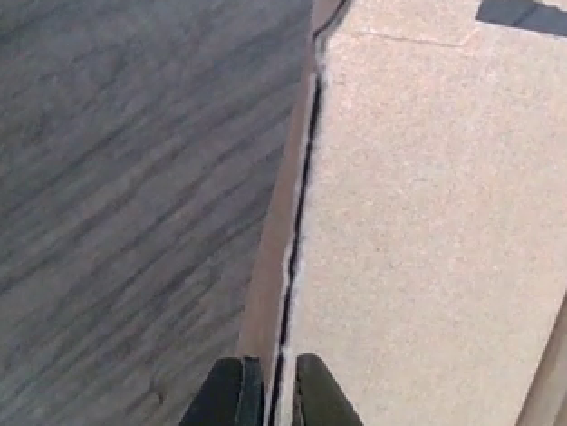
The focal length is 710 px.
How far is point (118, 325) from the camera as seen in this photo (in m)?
0.212

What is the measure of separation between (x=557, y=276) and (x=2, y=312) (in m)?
0.149

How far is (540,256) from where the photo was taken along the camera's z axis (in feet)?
0.454

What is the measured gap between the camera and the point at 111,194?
0.221 metres

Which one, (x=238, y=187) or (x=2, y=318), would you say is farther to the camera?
(x=238, y=187)

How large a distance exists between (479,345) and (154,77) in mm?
143

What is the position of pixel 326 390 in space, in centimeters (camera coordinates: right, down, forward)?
(0.5, 2.0, 8.2)

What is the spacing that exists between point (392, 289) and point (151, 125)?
130 mm

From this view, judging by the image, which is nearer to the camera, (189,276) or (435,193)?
(435,193)

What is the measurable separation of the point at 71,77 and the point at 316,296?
0.480 feet

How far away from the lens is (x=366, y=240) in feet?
0.385

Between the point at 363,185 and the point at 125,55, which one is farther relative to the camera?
the point at 125,55

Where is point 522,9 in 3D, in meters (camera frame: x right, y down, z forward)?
(0.038, -0.033, 0.112)

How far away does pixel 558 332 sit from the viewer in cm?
14.9

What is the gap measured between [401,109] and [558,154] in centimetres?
3.8

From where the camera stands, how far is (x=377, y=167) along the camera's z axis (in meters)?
0.113

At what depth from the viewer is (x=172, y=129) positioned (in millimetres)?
231

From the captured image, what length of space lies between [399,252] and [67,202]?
129 millimetres

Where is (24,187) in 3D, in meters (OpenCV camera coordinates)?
(-0.079, -0.008, 0.215)

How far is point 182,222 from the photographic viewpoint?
224 millimetres

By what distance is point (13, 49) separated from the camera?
0.737ft

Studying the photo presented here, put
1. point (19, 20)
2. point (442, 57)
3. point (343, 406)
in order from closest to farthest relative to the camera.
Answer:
point (343, 406)
point (442, 57)
point (19, 20)

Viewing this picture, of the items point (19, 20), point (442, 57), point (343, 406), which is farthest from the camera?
point (19, 20)
